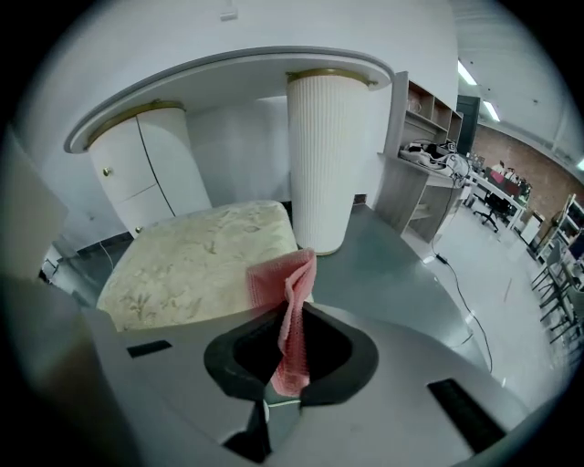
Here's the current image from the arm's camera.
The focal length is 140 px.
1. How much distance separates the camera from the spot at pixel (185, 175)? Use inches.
The depth is 16.3 inches.
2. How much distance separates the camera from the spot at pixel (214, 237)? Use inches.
The depth is 7.1 inches.
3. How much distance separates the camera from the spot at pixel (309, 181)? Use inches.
The depth is 18.8 inches.
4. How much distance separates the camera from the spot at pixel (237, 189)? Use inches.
The depth is 34.1 inches.
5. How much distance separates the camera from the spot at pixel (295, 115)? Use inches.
The depth is 14.1 inches.
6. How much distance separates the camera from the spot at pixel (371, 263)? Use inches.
The depth is 24.9 inches.
